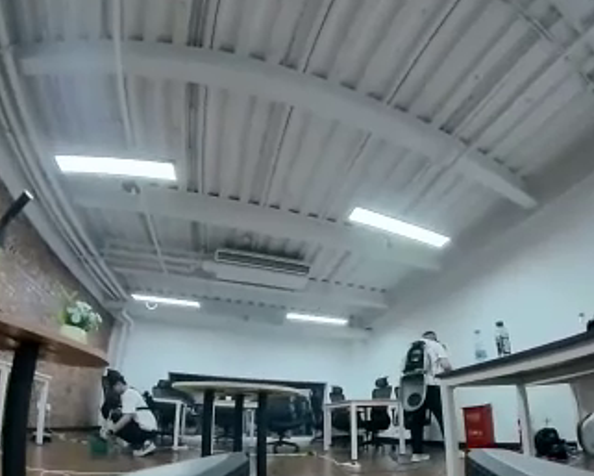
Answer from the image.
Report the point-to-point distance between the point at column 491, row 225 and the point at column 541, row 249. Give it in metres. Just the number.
0.90
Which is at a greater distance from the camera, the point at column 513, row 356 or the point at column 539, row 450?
point at column 539, row 450
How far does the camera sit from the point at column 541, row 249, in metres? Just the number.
2.45
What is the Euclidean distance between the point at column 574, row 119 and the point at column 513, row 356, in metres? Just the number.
2.86
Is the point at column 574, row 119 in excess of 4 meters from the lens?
no
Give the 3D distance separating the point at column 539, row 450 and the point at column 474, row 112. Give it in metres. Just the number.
3.28
